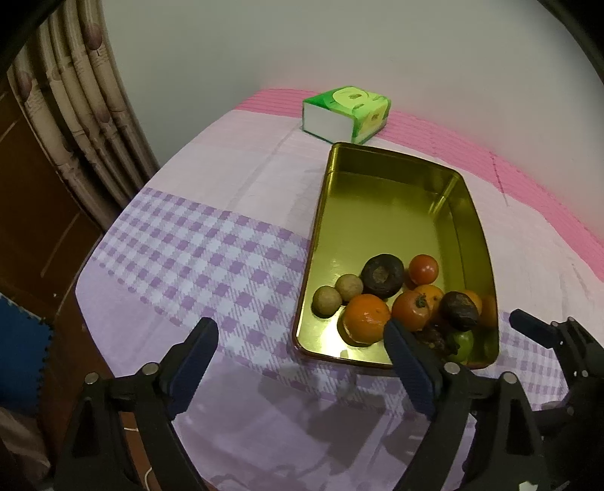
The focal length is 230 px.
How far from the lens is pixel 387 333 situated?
0.331ft

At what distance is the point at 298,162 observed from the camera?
30.5cm

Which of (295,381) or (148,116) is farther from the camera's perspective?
(148,116)

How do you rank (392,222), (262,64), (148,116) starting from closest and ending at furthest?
(392,222) → (262,64) → (148,116)

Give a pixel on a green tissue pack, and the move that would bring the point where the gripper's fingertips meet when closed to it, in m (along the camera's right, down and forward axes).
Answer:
(347, 113), offset (0.066, -0.234, 0.145)

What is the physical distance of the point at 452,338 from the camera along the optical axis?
15.3cm

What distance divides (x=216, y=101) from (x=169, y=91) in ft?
0.70

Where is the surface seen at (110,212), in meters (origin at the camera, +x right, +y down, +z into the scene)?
(-0.855, -0.199, 0.771)

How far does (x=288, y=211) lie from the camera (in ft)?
0.85

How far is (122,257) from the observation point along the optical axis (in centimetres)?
23.1

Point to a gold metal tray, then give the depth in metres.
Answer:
(400,189), 0.278 metres

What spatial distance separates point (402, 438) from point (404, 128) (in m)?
0.48

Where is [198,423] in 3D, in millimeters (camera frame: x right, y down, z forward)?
(-88, 145, 149)

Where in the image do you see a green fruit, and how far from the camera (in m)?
(463, 343), 0.150 m

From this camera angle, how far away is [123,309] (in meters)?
0.20

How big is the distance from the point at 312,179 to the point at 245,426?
28.2 centimetres

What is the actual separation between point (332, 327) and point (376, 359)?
0.158 feet

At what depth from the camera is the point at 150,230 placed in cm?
25.1

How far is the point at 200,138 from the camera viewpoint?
13.83 inches

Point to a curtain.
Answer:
(83, 113)

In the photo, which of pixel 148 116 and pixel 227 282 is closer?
pixel 227 282
